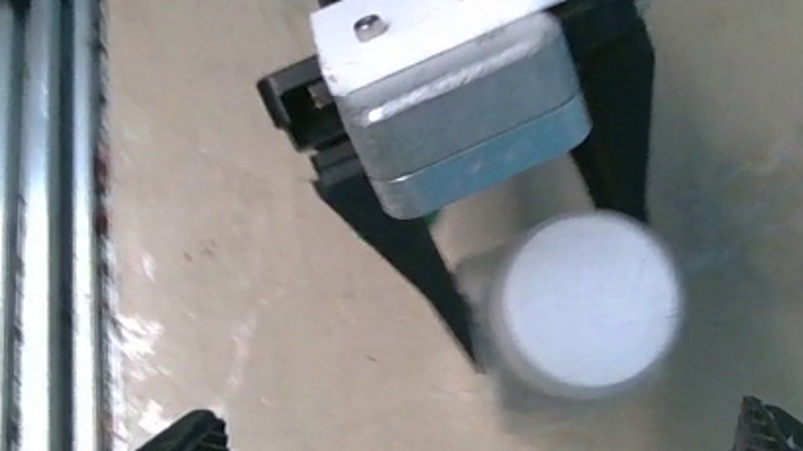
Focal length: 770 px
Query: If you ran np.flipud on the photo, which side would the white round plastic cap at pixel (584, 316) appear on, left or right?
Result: right
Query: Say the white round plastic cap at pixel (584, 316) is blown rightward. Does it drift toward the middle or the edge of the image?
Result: the edge
